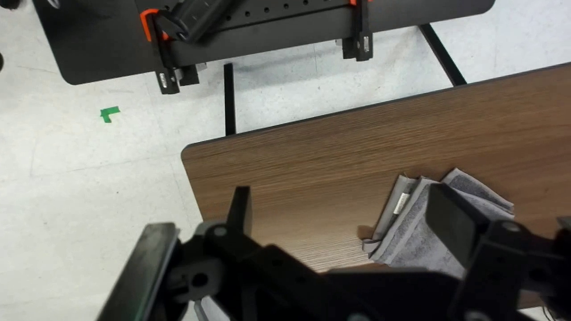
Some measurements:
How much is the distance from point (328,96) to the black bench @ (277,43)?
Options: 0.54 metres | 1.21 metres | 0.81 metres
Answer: 0.81 metres
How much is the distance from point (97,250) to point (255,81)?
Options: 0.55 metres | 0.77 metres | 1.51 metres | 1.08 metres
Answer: 1.08 metres
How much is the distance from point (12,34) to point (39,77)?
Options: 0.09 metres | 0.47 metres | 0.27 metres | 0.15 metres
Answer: 0.15 metres
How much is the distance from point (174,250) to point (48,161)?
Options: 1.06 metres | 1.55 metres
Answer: 1.55 metres
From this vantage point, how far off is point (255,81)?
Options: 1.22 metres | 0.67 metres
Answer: 1.22 metres
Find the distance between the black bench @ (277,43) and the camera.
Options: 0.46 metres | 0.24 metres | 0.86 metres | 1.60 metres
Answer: 0.46 metres
